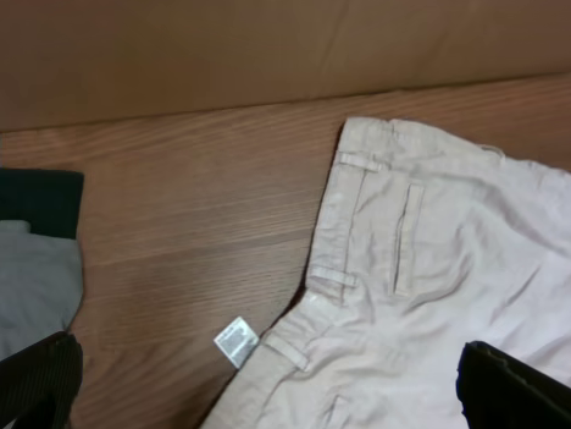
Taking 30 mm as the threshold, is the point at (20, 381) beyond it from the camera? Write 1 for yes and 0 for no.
1
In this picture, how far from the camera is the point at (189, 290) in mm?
419
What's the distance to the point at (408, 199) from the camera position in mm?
488
